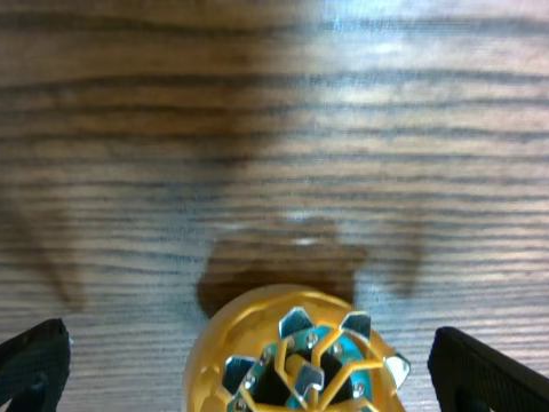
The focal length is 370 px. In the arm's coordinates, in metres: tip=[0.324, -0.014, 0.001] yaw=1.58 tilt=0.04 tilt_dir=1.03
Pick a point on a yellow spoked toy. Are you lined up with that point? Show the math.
Yellow spoked toy: pixel (296, 357)
Going straight down, the gripper lands at: (248, 338)
Offset right in the image ≈ 0.011 m
Offset up in the image ≈ 0.006 m, after correcting for the viewing angle (in raw pixels, the point is below the landing spot)
Image right, in the arm's axes = (cos(yaw), sin(yaw)) = (cos(1.58), sin(1.58)) = (-0.009, 1.000)
Image up, in the arm's axes = (-sin(yaw), cos(yaw)) = (-1.000, -0.009)
Move = offset right · image right + offset up · image up = 0.011 · (-0.009, 1.000) + 0.006 · (-1.000, -0.009) = (-0.006, 0.011) m
New position = tip + move = (0.324, -0.014) + (-0.006, 0.011) = (0.318, -0.003) m
Distance to move = √((-0.006)² + 0.011²) = 0.013 m
Lined up (within 0.02 m)? 0.013 < 0.02, so yes
